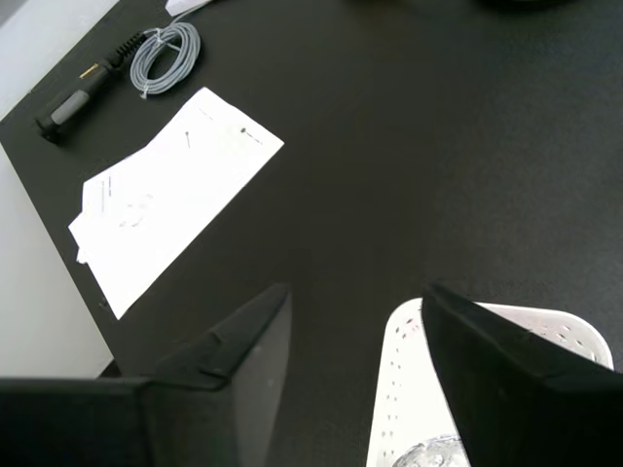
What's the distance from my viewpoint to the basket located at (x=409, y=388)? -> ~30.0 centimeters.
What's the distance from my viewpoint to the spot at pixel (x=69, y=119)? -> ~67.4 centimeters.
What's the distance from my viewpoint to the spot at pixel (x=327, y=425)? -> ~31.6 centimeters.
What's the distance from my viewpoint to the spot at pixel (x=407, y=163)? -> ~39.5 centimeters.
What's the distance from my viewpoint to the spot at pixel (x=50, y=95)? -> ~77.7 centimeters.
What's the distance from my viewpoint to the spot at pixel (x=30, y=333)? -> ~107.6 centimeters.
